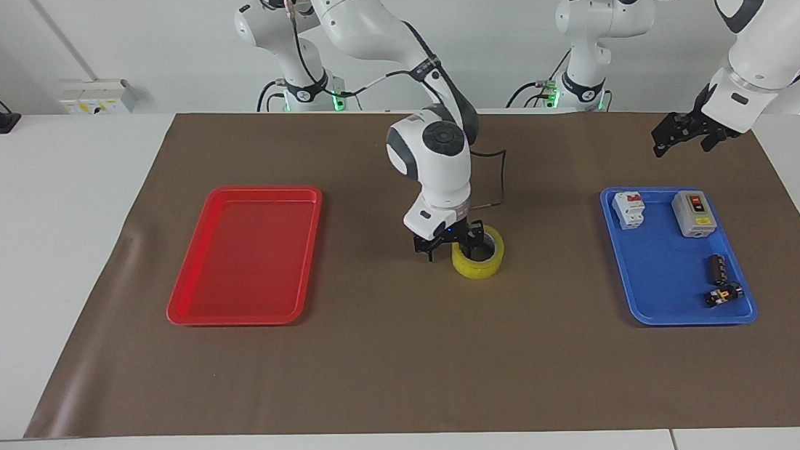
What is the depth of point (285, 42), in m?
1.122
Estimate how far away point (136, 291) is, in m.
0.922
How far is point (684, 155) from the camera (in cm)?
116.7
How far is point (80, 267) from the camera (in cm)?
95.1
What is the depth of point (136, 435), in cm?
77.3
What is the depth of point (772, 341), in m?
0.890
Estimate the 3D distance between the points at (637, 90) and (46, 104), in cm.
258.1
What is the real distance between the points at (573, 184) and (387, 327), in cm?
56.8
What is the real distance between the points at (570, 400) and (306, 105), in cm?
103.4
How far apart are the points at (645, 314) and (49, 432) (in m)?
1.104
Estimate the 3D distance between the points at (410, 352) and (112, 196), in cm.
80.9
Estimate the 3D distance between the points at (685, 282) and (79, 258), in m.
1.306
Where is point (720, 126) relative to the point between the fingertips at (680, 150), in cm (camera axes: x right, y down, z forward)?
-0.6, -2.3, -12.7
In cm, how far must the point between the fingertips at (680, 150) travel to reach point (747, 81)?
21.8
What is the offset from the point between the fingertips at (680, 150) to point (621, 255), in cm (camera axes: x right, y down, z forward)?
-3.6, 20.8, 17.6
